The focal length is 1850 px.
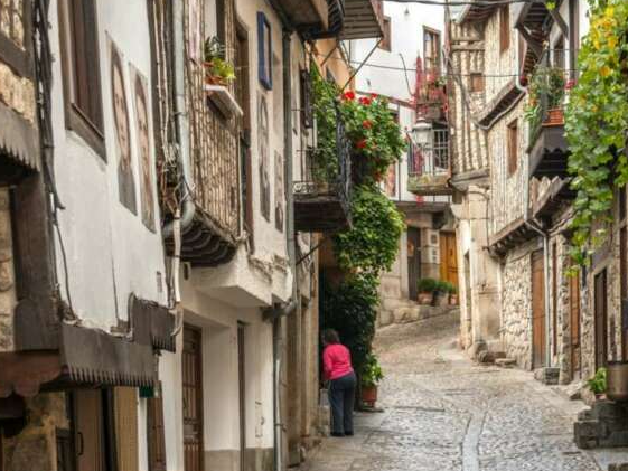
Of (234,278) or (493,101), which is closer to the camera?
(234,278)

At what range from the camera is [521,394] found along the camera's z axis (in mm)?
28412

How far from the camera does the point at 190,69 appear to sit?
1273 centimetres

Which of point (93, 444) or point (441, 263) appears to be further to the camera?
point (441, 263)

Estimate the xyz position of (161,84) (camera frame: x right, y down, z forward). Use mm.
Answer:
(-960, -954, 11715)

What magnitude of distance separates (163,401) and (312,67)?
8.84 meters

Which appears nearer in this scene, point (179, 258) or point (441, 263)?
point (179, 258)

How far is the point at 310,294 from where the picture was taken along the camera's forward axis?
23452 mm

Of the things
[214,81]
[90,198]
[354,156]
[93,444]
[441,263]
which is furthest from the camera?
[441,263]

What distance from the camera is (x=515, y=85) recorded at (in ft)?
109

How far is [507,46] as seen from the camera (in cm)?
3538

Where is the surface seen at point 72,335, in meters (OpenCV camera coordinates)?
(-1.01, 0.42, 7.77)

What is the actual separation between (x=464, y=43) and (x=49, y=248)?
3252cm

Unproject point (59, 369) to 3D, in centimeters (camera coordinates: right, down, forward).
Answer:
(-103, 55, 759)

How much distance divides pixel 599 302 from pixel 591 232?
2.96m

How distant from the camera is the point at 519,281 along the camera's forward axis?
3474 centimetres

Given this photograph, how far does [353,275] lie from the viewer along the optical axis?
83.7ft

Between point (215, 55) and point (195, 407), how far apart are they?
3583 mm

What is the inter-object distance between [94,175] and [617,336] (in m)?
15.4

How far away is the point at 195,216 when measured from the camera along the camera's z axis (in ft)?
40.3

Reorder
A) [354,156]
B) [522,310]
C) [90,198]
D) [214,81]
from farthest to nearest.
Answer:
[522,310] → [354,156] → [214,81] → [90,198]

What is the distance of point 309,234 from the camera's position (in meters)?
23.2

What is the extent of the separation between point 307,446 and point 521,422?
4198 millimetres
